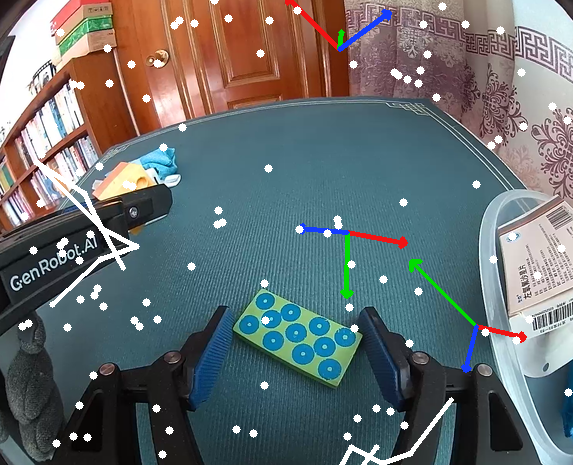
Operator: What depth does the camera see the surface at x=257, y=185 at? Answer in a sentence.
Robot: The surface at x=257, y=185 lies at roughly 224 millimeters from the camera.
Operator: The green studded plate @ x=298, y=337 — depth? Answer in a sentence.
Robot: The estimated depth of the green studded plate @ x=298, y=337 from the camera is 103 millimeters.
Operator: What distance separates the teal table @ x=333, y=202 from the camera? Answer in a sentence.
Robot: Along the camera's viewing axis, the teal table @ x=333, y=202 is 192 millimeters out.
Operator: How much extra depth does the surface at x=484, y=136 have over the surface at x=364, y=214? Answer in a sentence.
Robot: The extra depth of the surface at x=484, y=136 over the surface at x=364, y=214 is 117 millimeters.
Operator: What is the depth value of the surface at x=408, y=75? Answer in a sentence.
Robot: The estimated depth of the surface at x=408, y=75 from the camera is 352 millimeters.
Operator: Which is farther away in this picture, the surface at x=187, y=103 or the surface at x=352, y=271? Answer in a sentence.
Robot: Out of the surface at x=187, y=103 and the surface at x=352, y=271, the one further from the camera is the surface at x=187, y=103.
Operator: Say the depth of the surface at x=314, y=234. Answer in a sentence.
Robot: The range from the camera to the surface at x=314, y=234 is 170 millimeters.
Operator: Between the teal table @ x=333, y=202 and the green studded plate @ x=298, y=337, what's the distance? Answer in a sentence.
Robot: The straight-line distance between the teal table @ x=333, y=202 and the green studded plate @ x=298, y=337 is 120 millimeters.
